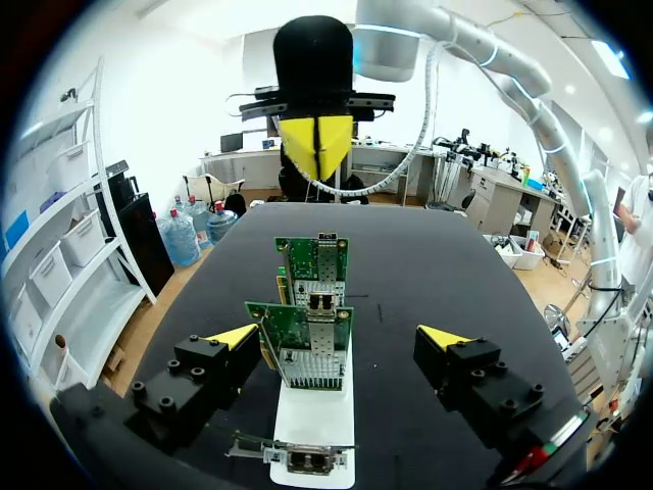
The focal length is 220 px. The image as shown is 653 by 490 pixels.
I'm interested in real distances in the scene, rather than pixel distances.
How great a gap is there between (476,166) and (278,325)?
228.3 centimetres

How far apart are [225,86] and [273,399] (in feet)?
11.680

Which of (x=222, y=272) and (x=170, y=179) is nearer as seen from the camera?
(x=222, y=272)

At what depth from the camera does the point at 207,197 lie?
171.2 cm

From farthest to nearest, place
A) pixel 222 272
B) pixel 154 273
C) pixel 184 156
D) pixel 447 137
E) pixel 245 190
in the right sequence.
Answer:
pixel 245 190, pixel 447 137, pixel 184 156, pixel 154 273, pixel 222 272

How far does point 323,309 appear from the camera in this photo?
0.359 ft

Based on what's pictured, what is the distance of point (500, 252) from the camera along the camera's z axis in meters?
1.466

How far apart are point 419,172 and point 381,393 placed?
2.967m

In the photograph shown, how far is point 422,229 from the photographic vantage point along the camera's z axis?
524 mm

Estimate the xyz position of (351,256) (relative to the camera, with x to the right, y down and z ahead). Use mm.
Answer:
(29, 14, 419)

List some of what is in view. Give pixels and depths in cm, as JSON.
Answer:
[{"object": "metal port", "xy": [324, 302], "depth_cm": 10.9}, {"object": "stand", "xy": [311, 419], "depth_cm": 16.6}]

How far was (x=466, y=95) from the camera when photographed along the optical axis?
1.976 meters

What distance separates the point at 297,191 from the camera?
1.672 metres

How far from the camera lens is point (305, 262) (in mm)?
195

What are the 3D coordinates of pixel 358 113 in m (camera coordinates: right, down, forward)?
(0.020, -0.125, 0.168)

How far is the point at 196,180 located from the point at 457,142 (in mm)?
2685

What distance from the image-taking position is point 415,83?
81.77 inches

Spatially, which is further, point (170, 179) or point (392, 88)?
point (392, 88)
